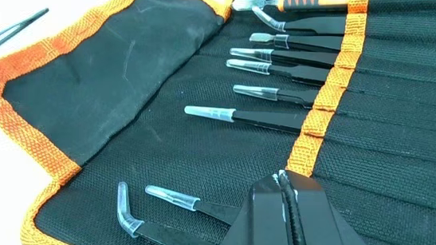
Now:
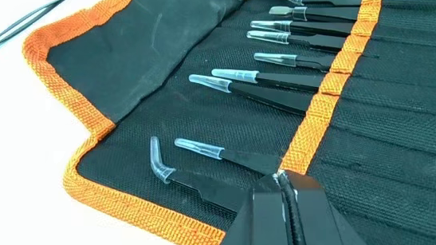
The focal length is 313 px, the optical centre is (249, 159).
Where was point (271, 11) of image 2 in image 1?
[251, 38]
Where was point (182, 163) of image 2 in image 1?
[152, 214]
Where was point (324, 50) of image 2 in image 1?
[306, 83]
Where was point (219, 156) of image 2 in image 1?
[193, 208]
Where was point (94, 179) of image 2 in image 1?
[53, 234]
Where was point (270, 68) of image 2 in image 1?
[250, 102]
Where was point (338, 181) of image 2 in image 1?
hidden
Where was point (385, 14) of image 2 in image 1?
[369, 45]
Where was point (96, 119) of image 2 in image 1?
[58, 161]
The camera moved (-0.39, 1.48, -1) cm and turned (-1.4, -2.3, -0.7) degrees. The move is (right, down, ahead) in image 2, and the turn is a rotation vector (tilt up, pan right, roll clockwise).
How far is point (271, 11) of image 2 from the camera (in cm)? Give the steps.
Match in image 1: (251, 38)
Lens distortion: small
Without the rotation = (251, 38) rotated by (1.4, 2.3, 0.7) degrees = (265, 29)
Parallax in y = 29 - 11 = 18 px
Pixels from centre = 29 - 159 = -130 px
Depth = (focal length * move down - pixels from centre * move ahead) / parallax = (313 * 1.48 - (-130) * (-1)) / 18 = (463.24 - 130) / 18 = 333.24 / 18 = 18.5 cm
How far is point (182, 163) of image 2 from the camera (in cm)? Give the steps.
Match in image 1: (152, 214)
Lens distortion: small
Without the rotation = (152, 214) rotated by (1.4, 2.3, 0.7) degrees = (165, 204)
Parallax in y = 204 - 163 = 41 px
Pixels from centre = 204 - 159 = 45 px
Depth = (focal length * move down - pixels from centre * move ahead) / parallax = (313 * 1.48 - 45 * (-1)) / 41 = (463.24 - (-45)) / 41 = 508.24 / 41 = 12.4 cm
